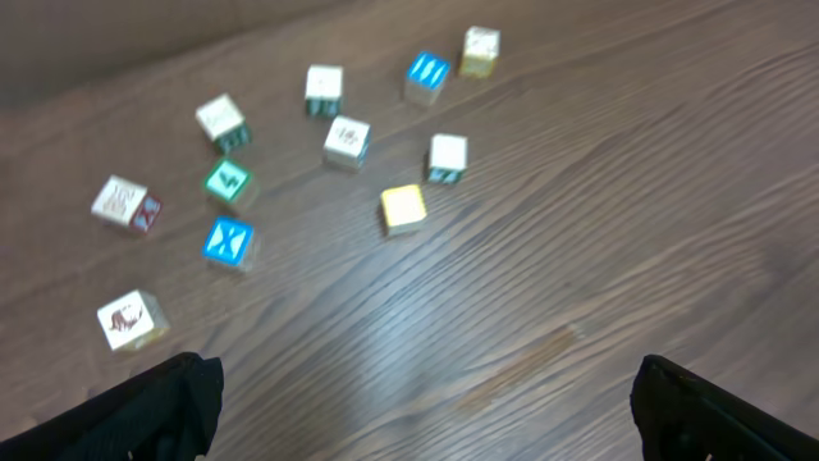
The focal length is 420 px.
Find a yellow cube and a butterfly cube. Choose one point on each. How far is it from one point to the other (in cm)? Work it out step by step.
Yellow cube: at (402, 199), depth ≈ 34.2 cm
Butterfly cube: at (220, 117), depth ≈ 34.6 cm
Gap in the image plane ≈ 16.7 cm
Depth gap = 34.6 - 34.2 = 0.4 cm
Distance = √(gap in the image plane² + depth gap²) = √(16.7² + 0.4²) = 16.7 cm
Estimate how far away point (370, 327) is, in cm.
33.8
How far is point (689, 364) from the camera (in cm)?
35.9
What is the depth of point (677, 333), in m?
0.367
